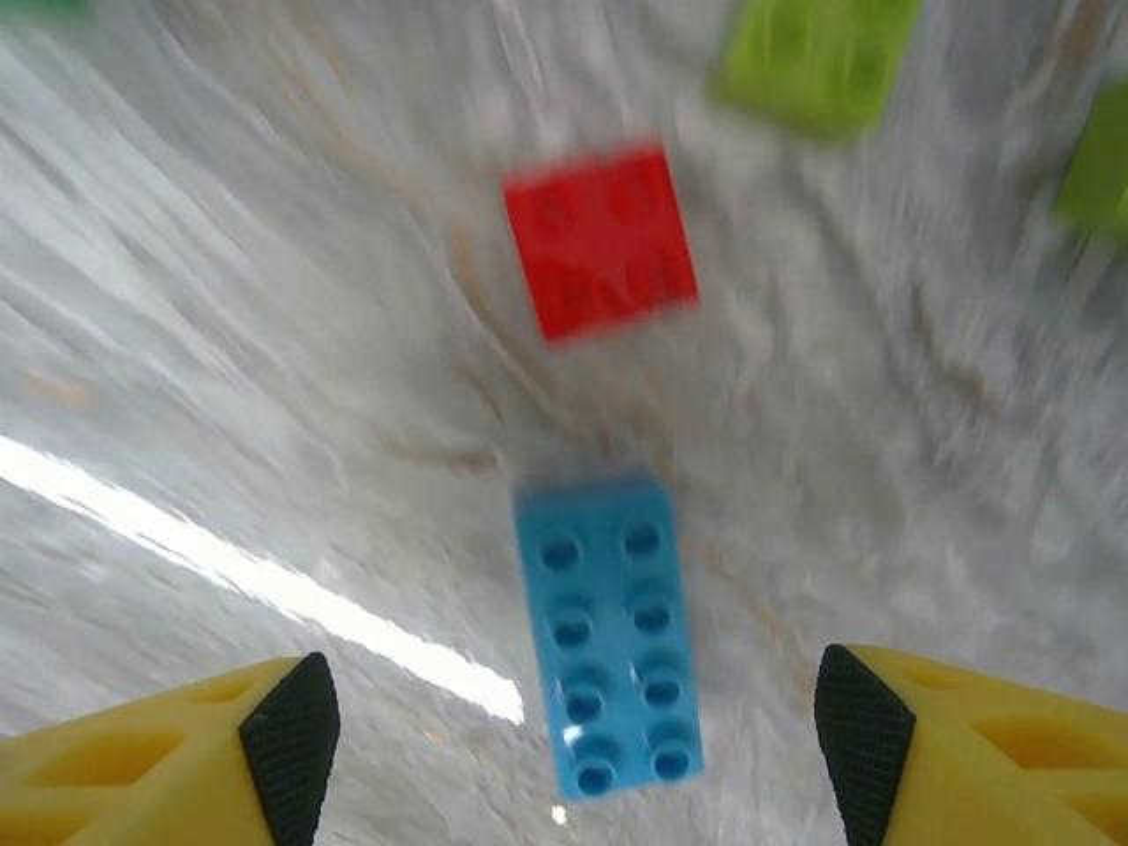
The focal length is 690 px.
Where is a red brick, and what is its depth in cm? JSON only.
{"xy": [600, 242], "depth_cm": 12.9}
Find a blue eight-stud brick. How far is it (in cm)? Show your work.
Position in the image: (608, 638)
Opposite edges: (536, 648), (685, 624)
Apparent size = sqrt((685 - 536)^2 + (648 - 624)^2) = 151 px
Physical size ≈ 3.2 cm
Depth = focal length * physical size / apparent size = 690 * 3.2 / 151 = 14.6 cm
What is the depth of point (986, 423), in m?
0.162
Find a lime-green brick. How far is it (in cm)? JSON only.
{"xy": [815, 62], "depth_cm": 12.7}
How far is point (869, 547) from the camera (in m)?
0.164
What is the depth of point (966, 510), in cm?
16.5
